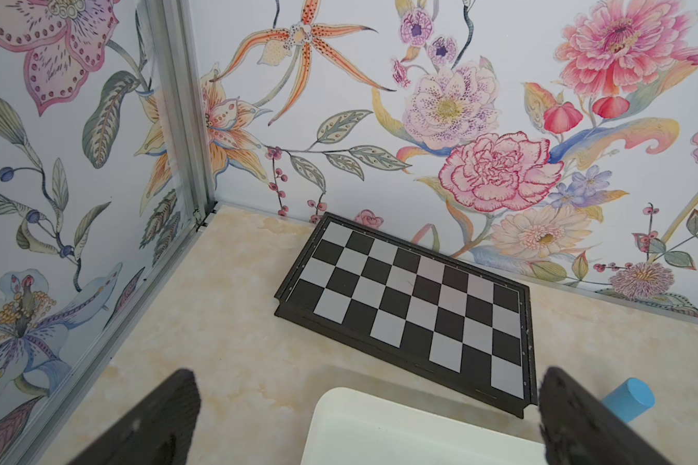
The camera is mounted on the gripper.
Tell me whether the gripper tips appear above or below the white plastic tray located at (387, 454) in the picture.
above

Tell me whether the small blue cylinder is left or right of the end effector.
right

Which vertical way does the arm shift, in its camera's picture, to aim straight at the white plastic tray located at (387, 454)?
down

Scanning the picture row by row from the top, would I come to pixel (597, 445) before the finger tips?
no

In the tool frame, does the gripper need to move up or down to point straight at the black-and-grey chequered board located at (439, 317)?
down

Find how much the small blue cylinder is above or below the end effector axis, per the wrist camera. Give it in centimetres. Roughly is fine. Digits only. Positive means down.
28

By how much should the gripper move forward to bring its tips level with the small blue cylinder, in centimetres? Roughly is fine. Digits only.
18

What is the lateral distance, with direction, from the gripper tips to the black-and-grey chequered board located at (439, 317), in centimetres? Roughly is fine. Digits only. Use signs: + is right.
9

